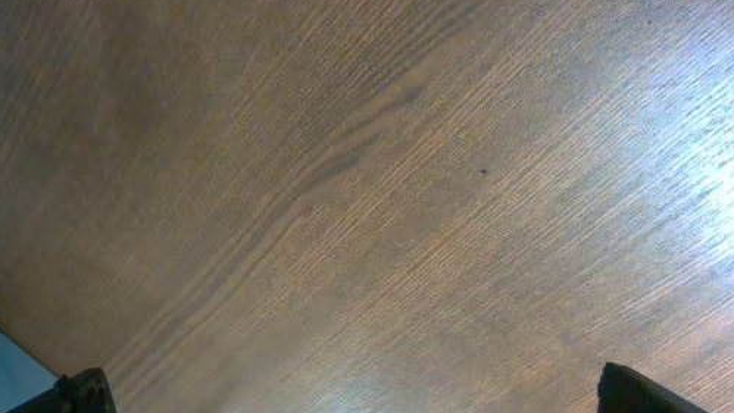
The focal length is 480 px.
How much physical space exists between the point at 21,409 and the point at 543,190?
261 millimetres

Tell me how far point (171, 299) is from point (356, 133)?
0.18m

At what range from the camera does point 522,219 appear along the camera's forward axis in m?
0.28

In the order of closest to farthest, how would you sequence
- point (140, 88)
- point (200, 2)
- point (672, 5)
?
point (672, 5)
point (200, 2)
point (140, 88)

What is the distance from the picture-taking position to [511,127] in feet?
0.88

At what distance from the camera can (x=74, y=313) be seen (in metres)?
0.35

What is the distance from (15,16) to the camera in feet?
0.92

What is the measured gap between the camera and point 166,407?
0.37 meters

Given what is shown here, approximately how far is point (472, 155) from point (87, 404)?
230 millimetres

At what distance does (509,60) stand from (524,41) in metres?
0.01

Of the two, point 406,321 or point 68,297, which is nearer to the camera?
point 406,321

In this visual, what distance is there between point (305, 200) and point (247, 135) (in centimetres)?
5.2

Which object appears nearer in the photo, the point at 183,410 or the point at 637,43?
the point at 637,43

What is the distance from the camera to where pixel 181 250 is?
31.9cm

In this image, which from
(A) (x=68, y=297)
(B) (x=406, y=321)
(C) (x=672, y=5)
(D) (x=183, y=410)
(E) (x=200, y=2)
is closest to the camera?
(C) (x=672, y=5)

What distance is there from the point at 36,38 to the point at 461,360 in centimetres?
33.9

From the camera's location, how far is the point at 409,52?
0.26 m

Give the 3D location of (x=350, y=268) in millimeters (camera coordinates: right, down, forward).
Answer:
(-11, 40, 308)

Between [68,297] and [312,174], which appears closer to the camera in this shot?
[312,174]

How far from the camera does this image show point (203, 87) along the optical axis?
28.0 cm

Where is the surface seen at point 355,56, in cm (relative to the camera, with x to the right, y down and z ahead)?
(-0.7, -8.2, 26.5)

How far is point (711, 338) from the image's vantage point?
296 mm

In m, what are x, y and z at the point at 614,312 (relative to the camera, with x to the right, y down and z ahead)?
(0.151, 0.065, 0.297)
